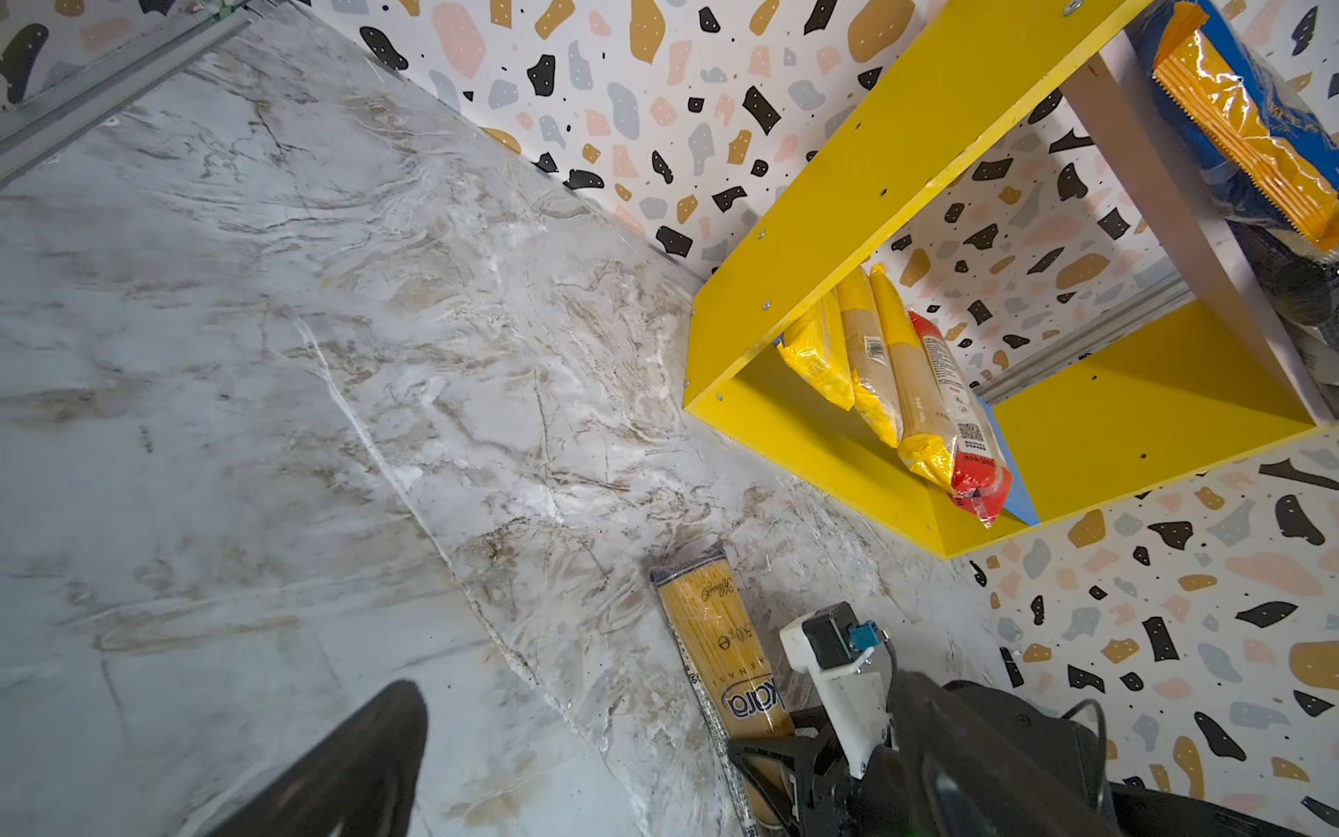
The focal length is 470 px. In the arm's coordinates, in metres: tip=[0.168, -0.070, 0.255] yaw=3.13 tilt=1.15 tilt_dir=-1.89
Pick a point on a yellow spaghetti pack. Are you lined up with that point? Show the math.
Yellow spaghetti pack: pixel (811, 344)
Where the gripper would land if it went straight down: (403, 761)
Error right in the picture ≈ 0.222 m
Error up in the picture ≈ 0.286 m
Picture right, in the arm's axes = (cos(yaw), sin(yaw)) = (cos(3.13), sin(3.13)) = (-1.000, 0.012)
Picture up, in the arm's axes = (-sin(yaw), cos(yaw)) = (-0.012, -1.000)
Move = error right · picture right + error up · picture up = 0.222 · (-1.000, 0.012) + 0.286 · (-0.012, -1.000) = (-0.225, -0.283) m
New position = tip + move = (0.168, -0.070) + (-0.225, -0.283) = (-0.057, -0.353) m
Distance to move = √((-0.225)² + (-0.283)²) = 0.362 m
Lined up (within 0.02 m)? 0.362 ≥ 0.02, so no
